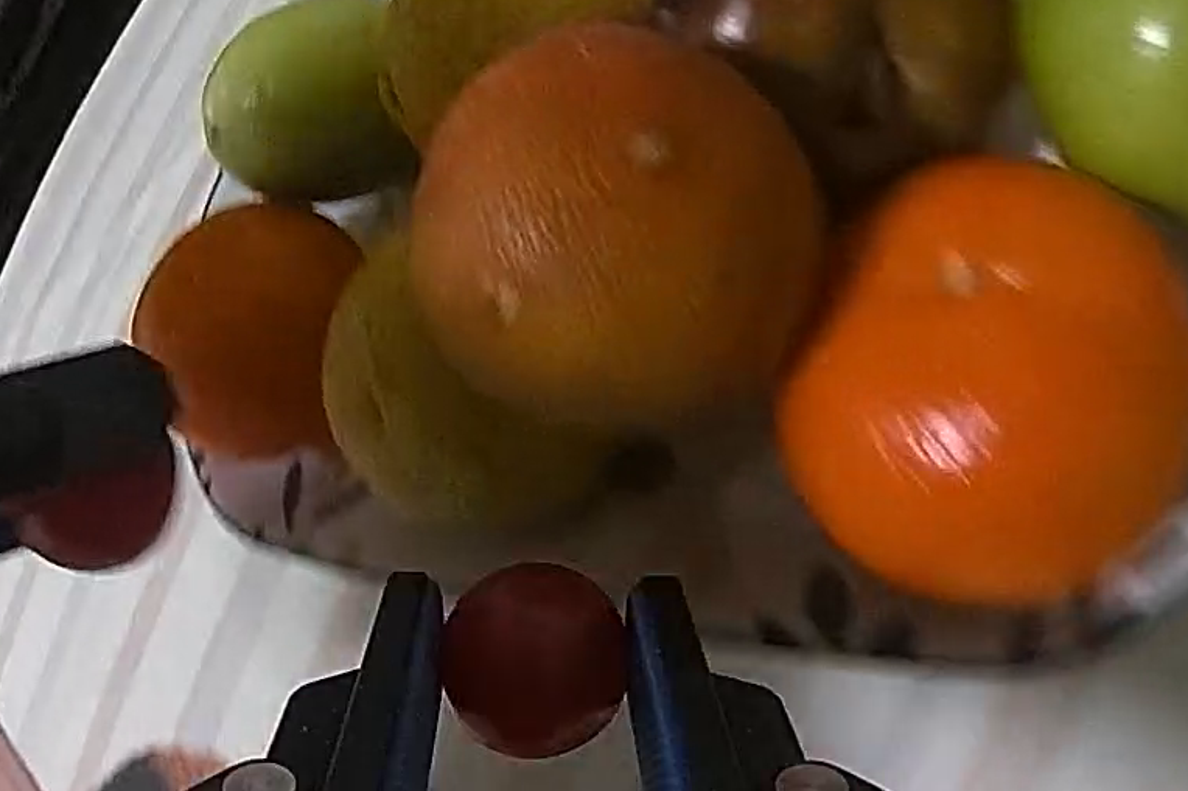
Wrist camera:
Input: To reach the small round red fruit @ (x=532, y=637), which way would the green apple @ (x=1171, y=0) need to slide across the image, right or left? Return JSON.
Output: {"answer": "left"}
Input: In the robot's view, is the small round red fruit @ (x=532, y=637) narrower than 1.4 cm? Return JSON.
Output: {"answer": false}
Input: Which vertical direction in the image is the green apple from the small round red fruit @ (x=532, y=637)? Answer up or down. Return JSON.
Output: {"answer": "up"}
